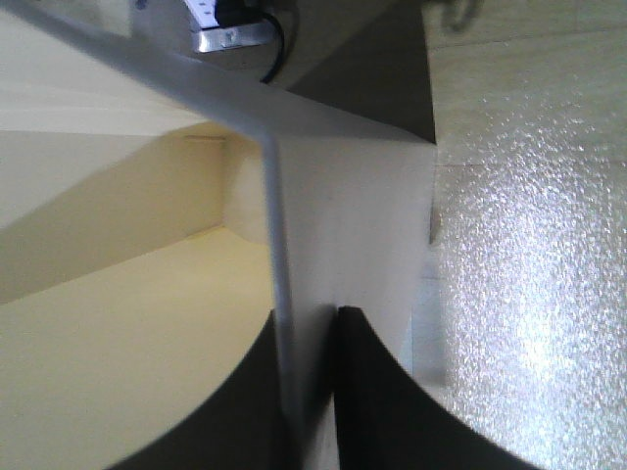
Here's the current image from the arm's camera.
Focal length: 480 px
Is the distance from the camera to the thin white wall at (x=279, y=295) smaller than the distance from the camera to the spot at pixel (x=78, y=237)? Yes
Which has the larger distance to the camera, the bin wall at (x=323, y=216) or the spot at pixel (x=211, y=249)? The spot at pixel (x=211, y=249)
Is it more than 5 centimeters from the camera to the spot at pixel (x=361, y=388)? Yes
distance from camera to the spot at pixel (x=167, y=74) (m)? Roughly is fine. About 0.11 meters
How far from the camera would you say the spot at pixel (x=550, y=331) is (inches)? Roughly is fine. About 22 inches
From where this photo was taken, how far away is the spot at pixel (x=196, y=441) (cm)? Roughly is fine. About 6 centimeters
